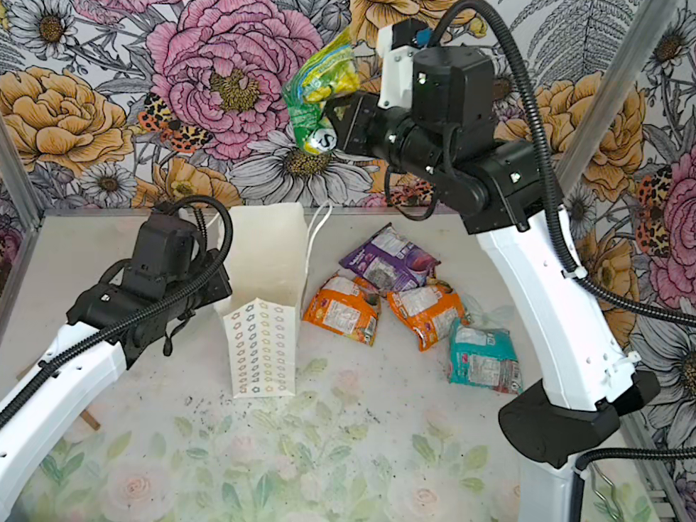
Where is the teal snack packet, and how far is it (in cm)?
(474, 358), 95.0 cm
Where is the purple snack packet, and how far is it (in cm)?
(390, 261), 105.4 cm
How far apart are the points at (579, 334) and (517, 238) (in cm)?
10.1
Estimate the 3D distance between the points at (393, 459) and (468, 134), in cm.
59.2
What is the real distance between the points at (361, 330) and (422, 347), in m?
0.114
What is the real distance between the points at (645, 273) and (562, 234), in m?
0.653
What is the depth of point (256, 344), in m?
0.831
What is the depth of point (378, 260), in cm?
107.0
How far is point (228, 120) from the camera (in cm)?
108.9
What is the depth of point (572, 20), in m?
0.947
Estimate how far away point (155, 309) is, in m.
0.563
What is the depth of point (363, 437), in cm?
90.4
